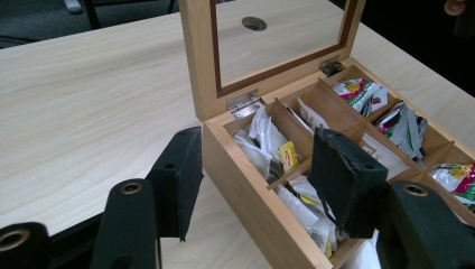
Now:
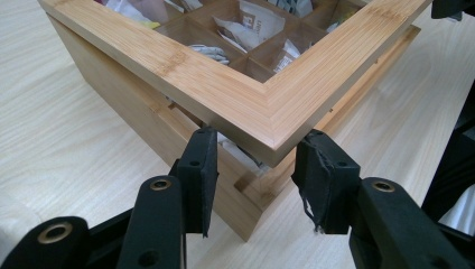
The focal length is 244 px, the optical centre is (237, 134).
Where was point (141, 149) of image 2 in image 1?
[254, 254]
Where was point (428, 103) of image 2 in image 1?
out of view
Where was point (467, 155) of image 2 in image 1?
out of view
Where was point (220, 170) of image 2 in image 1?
out of view
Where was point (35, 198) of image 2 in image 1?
out of view
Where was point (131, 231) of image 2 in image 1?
on the gripper
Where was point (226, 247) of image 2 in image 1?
out of view
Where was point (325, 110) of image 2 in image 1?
out of view
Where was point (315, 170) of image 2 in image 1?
on the gripper
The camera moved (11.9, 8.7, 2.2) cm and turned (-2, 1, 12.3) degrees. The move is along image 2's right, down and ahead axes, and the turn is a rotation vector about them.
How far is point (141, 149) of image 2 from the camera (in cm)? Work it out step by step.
In image 1: (254, 254)
Lens distortion: small
Without the rotation = (254, 254) rotated by (2, -1, -12.3) degrees = (273, 238)
Parallax in x = 273 - 141 = 132 px
Pixels from centre = 273 - 237 = 36 px
Depth = (focal length * move right - pixels from centre * move ahead) / parallax = (244 * 11.9 - 36 * 2.2) / 132 = (2903.6 - 79.2) / 132 = 2824.4 / 132 = 21.4 cm
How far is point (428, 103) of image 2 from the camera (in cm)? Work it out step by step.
In image 1: out of view, so can't triangulate
Depth by eye: about 26.7 cm
